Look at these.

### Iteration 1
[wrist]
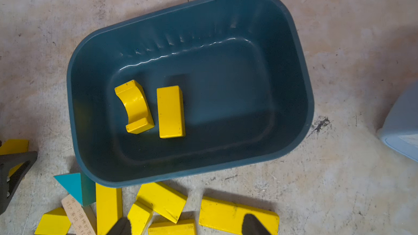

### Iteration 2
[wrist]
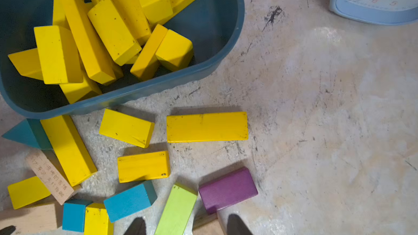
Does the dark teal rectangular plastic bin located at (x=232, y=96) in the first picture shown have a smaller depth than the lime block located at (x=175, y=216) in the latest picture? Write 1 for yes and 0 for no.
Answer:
0
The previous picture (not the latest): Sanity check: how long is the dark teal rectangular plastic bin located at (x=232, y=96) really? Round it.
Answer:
0.25 meters.
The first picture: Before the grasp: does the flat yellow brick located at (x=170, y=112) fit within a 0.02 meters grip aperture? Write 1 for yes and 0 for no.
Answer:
0
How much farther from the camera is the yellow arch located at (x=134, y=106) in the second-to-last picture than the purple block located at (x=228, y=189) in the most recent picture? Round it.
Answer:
0.04 meters.
